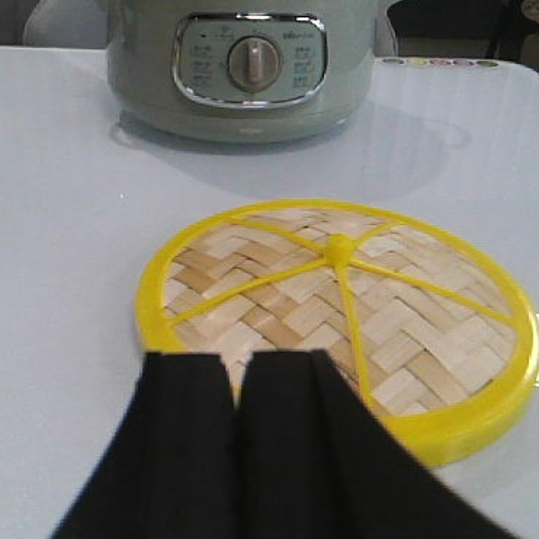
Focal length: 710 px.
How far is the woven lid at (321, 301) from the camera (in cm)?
39.2
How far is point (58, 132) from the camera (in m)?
0.636
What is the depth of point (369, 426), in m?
0.090
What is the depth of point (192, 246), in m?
0.436
